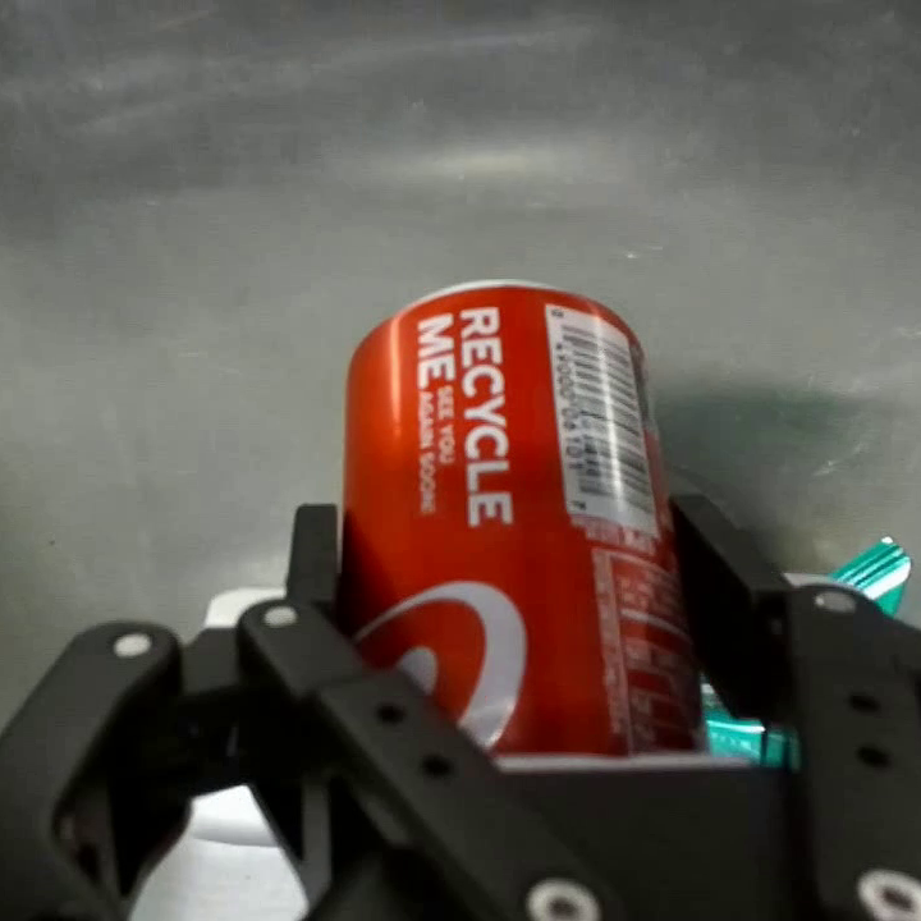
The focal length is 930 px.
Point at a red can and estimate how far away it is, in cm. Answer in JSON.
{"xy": [511, 567], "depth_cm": 13.2}
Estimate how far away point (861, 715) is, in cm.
9.0
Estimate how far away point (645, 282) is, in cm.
22.3
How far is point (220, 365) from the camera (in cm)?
24.7
